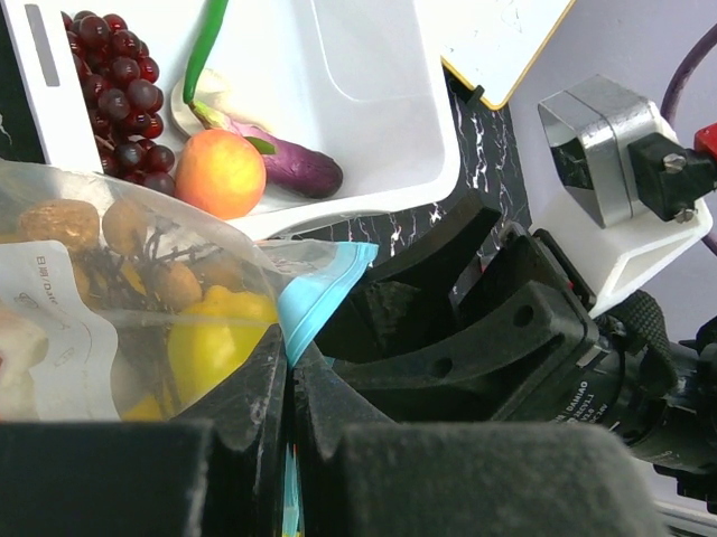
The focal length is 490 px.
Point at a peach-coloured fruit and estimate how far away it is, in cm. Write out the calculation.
Pixel: (220, 172)
Edge pixels: (182, 155), (262, 192)
Apparent span = √((262 − 182)² + (192 − 155)²) = 88 px
Physical span ≈ 6.5 cm
Distance = focal length × physical span / apparent span = 490 × 6.5 / 88 = 36.2 cm
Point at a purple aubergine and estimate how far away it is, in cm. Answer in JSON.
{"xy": [303, 170], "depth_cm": 43.2}
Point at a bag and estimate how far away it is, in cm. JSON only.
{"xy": [89, 302], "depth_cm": 19.8}
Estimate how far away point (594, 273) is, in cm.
16.8
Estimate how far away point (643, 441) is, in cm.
19.7
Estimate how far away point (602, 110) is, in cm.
15.5
